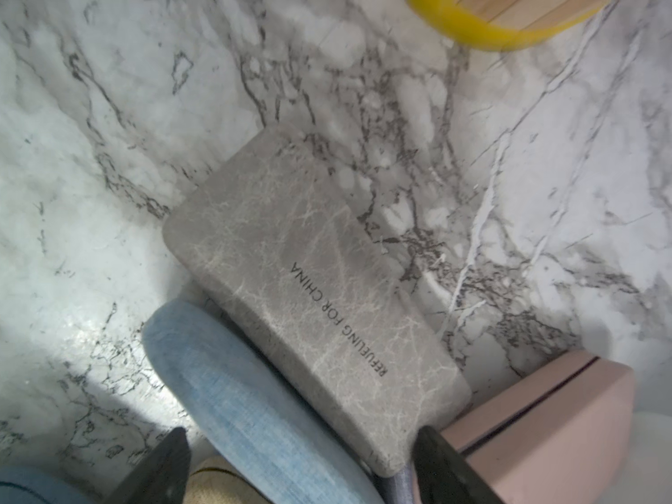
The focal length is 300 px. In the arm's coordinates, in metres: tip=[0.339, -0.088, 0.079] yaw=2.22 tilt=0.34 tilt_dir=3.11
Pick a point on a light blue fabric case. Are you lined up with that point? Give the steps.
Light blue fabric case: pixel (251, 408)
Where the gripper would land: (285, 409)
Gap right in the picture: about -0.012 m
Gap up in the picture: about 0.004 m
Picture right, in the arm's axes = (cos(yaw), sin(yaw)) = (cos(2.22), sin(2.22)) = (-0.605, 0.797)
Picture up, in the arm's axes = (-sin(yaw), cos(yaw)) = (-0.797, -0.605)
Move = gap right * picture right + gap up * picture up = -0.012 * (-0.605, 0.797) + 0.004 * (-0.797, -0.605) = (0.004, -0.012) m
Goal = tip + move = (0.339, -0.088) + (0.004, -0.012) = (0.343, -0.100) m
Distance to move = sqrt(0.004^2 + (-0.012)^2) = 0.013 m
Lined up (within 0.02 m)? 0.013 < 0.02, so yes
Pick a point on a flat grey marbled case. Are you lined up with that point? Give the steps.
Flat grey marbled case: pixel (312, 302)
Where the gripper would land: (285, 409)
Gap right in the picture: about 0.016 m
Gap up in the picture: about 0.032 m
Picture right, in the arm's axes = (cos(yaw), sin(yaw)) = (cos(2.22), sin(2.22)) = (-0.605, 0.797)
Picture up, in the arm's axes = (-sin(yaw), cos(yaw)) = (-0.797, -0.605)
Move = gap right * picture right + gap up * picture up = 0.016 * (-0.605, 0.797) + 0.032 * (-0.797, -0.605) = (-0.035, -0.007) m
Goal = tip + move = (0.339, -0.088) + (-0.035, -0.007) = (0.304, -0.095) m
Distance to move = sqrt((-0.035)^2 + (-0.007)^2) = 0.036 m
Lined up (within 0.02 m)? 0.036 >= 0.02, so no
